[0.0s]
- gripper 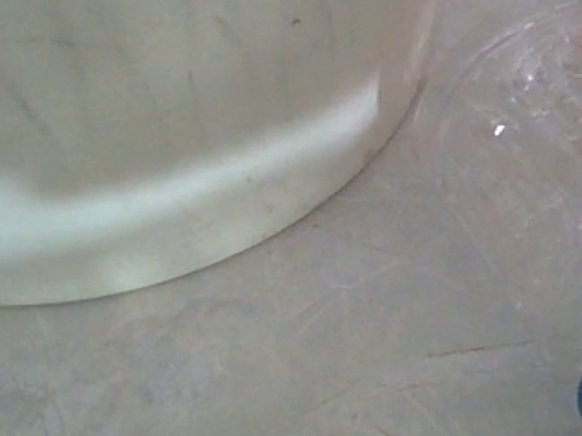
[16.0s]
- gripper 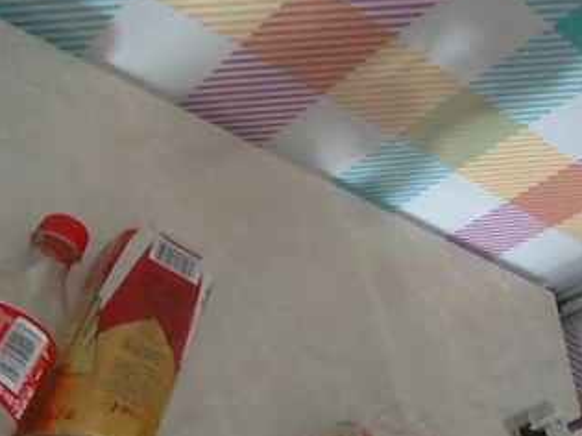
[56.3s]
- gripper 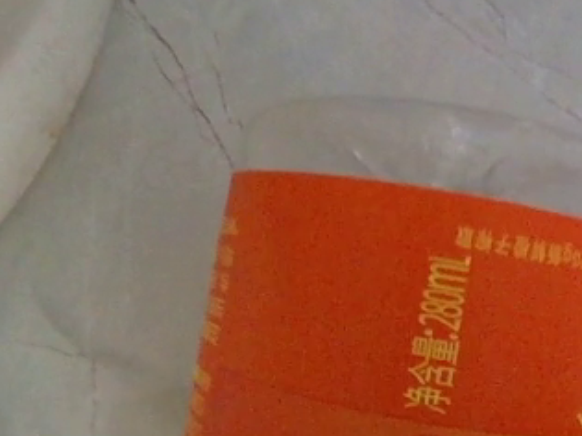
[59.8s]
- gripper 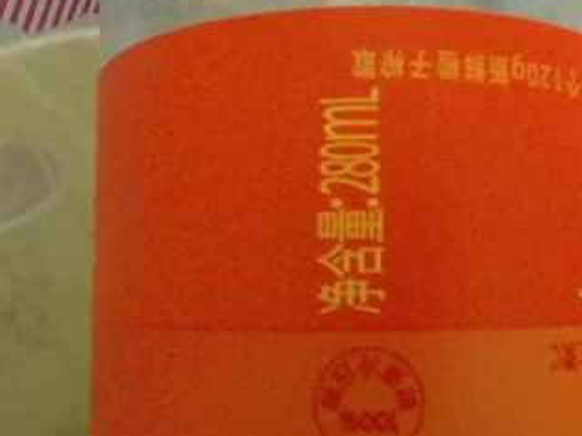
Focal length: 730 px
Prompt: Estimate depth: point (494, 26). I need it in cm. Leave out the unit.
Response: 6.2

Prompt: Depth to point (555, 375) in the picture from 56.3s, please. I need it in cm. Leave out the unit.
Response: 7.5

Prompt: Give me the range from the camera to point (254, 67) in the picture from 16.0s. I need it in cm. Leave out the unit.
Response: 59.3

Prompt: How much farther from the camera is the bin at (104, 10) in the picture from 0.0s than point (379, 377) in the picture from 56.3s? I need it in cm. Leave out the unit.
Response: 4.7

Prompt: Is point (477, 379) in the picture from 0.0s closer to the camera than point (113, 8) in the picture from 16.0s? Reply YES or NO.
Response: YES

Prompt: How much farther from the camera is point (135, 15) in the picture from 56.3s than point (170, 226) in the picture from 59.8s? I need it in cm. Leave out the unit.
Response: 8.4

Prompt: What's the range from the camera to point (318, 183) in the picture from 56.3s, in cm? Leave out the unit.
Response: 8.1

